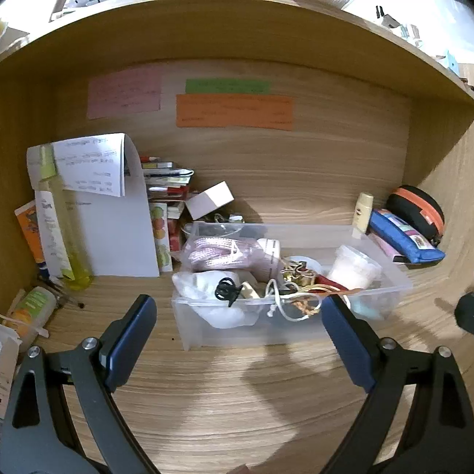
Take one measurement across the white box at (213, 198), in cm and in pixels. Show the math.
Physical size ≈ 7.2 cm
Edge pixels: (188, 211), (229, 190)
Size in the image = √((229 - 188)² + (211 - 190)²) = 46 px
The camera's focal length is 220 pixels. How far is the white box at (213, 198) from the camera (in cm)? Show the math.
Depth = focal length × physical size / size in the image = 220 × 7.2 / 46 = 34.4 cm
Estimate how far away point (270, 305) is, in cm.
18.5
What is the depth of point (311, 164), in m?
0.409
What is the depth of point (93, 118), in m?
0.308
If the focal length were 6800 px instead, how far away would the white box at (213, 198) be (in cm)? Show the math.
Depth = focal length × physical size / size in the image = 6800 × 7.2 / 46 = 1064.3 cm
